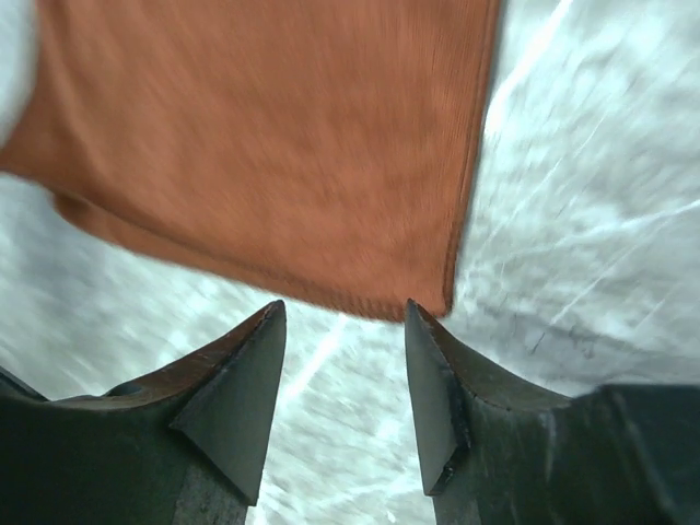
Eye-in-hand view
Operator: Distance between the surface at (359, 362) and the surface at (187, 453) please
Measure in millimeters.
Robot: Around 155 millimeters.
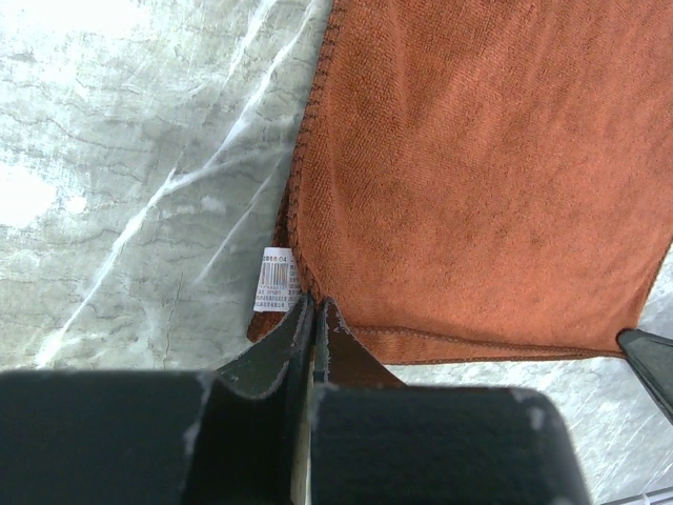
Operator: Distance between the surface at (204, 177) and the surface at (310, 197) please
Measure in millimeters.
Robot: Around 38 millimeters.
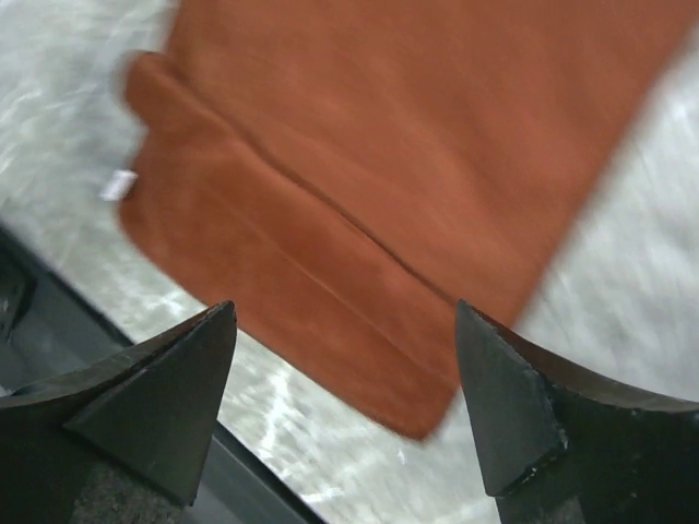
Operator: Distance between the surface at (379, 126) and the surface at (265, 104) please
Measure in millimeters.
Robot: Around 81 millimeters.
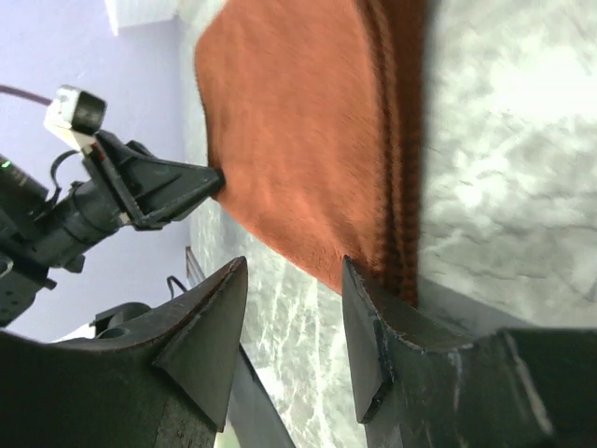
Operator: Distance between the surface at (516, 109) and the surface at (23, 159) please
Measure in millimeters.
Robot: Around 799 millimeters.
